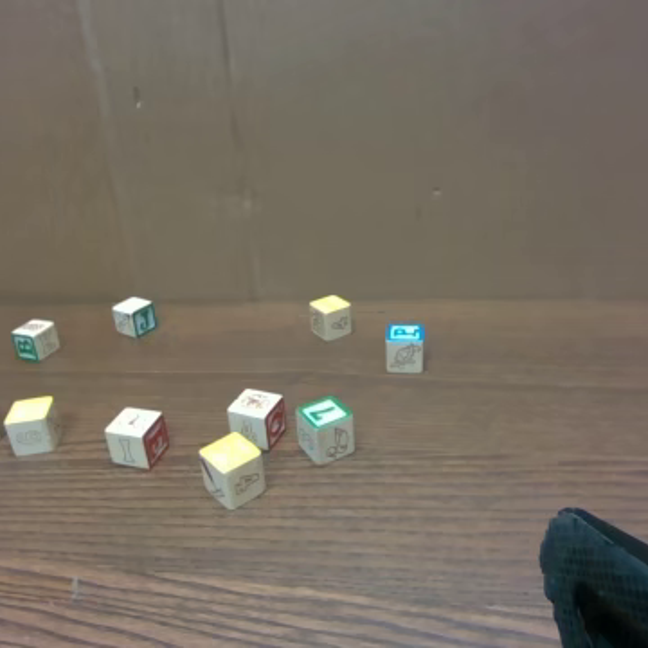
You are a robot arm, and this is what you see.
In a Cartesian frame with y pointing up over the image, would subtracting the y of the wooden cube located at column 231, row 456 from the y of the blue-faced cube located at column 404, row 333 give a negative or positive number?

positive

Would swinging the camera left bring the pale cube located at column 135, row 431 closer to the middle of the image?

yes

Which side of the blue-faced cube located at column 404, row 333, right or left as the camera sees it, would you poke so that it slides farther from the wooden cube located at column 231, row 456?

left

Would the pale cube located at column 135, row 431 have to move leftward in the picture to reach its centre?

no

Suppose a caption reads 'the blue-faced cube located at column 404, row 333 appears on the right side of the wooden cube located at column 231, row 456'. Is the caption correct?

yes

